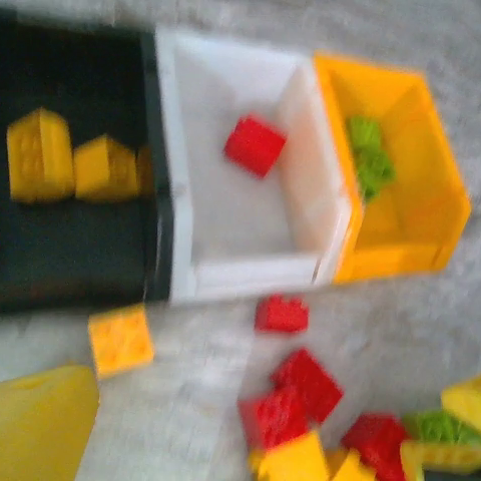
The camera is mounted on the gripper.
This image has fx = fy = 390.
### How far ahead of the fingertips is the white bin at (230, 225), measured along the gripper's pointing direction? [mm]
226 millimetres

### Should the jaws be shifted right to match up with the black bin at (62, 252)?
No

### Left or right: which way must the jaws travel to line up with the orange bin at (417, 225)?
Right

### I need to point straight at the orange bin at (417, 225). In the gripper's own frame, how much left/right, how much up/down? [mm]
Right 120 millimetres; down 76 millimetres

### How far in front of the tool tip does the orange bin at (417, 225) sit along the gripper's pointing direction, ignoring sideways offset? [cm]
27.5 centimetres

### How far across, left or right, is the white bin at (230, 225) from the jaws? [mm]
Left 49 millimetres

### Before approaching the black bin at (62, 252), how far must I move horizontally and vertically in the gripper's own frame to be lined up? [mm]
Left 155 millimetres; down 49 millimetres

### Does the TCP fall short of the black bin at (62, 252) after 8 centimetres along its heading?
Yes

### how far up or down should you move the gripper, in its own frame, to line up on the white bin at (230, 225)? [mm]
Down 56 millimetres

